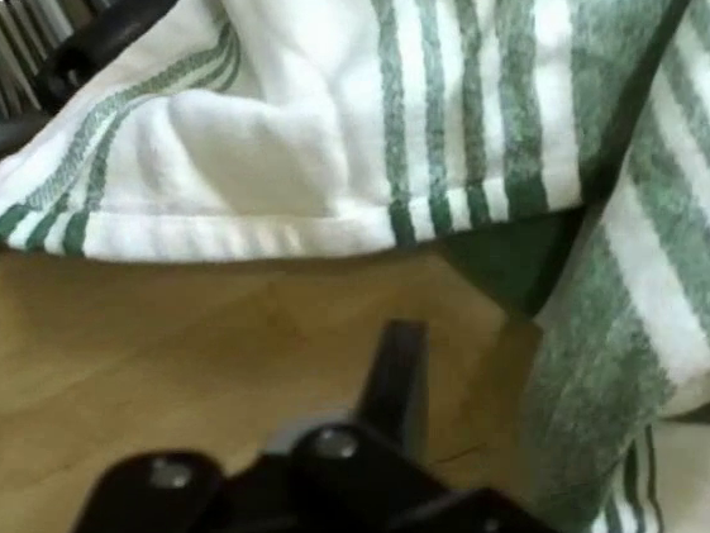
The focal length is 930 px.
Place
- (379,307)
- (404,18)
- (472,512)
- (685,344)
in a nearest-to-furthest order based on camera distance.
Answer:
(472,512), (685,344), (404,18), (379,307)

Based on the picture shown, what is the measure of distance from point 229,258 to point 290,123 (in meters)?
0.045

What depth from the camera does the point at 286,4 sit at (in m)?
0.275

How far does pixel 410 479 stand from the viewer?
10.8cm

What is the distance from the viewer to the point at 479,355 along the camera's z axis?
311 mm

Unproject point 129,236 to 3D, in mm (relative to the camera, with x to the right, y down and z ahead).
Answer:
(-63, -9, 276)

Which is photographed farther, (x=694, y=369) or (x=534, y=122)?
(x=534, y=122)

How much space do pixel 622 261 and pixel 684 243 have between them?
0.016 m

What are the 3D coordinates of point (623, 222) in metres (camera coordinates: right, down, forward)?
(0.065, -0.011, 0.220)

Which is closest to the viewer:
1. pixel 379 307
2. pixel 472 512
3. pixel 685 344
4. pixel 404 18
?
pixel 472 512

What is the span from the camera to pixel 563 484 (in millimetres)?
234

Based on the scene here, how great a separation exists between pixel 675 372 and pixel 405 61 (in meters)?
0.110

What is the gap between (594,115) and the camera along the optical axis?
0.269 meters

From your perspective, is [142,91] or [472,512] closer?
[472,512]

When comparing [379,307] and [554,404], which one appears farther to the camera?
[379,307]

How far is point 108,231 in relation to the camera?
27.7 centimetres

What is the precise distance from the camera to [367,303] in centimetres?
30.2

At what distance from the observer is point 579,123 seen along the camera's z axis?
26.9 cm

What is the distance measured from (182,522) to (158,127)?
0.193 m

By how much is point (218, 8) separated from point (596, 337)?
8.60 inches

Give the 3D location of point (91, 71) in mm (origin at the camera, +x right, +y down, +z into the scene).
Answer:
(-103, -78, 391)

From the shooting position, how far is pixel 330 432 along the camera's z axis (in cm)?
11.8

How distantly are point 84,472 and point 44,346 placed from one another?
0.046m
